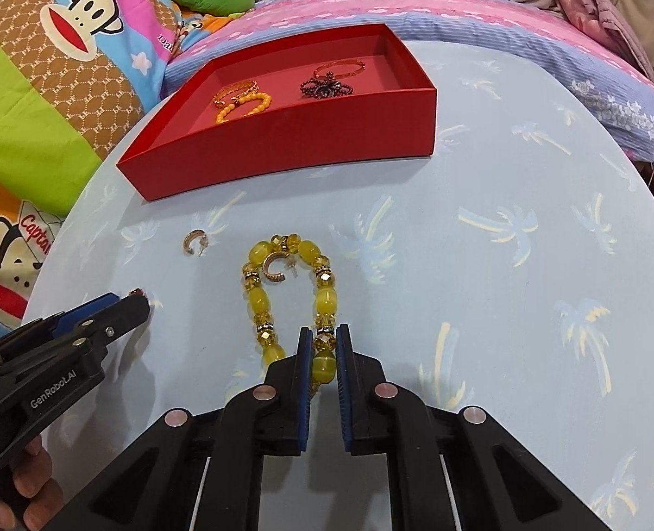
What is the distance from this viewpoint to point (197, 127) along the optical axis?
273 millimetres

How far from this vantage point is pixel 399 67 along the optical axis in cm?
22.8

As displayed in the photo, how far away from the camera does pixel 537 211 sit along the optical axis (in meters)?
0.138

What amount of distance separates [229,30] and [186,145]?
0.625 meters

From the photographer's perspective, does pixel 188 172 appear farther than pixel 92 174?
No

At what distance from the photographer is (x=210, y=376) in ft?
0.424

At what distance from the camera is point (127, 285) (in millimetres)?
174

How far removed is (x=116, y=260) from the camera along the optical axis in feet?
0.629

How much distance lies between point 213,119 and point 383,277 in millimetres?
268

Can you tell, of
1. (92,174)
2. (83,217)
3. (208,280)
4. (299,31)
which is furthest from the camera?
(299,31)

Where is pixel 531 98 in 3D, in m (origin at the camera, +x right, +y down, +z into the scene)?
(0.214, -0.175, 0.204)

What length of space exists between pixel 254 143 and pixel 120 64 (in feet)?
1.478

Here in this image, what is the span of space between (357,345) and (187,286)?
108 mm

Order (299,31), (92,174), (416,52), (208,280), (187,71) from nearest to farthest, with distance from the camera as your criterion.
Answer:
(208,280) < (416,52) < (92,174) < (299,31) < (187,71)

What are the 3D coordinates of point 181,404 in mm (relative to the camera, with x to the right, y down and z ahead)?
(-76, 72, 123)

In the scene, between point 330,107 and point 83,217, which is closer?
point 330,107

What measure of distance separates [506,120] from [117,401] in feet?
1.168

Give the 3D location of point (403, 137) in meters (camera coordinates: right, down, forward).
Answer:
(0.048, -0.081, 0.163)

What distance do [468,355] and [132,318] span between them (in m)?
0.176

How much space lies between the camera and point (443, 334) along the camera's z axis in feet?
0.389

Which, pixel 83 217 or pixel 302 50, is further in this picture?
pixel 302 50

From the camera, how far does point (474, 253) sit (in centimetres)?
13.5

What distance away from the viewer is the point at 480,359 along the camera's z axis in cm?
10.8
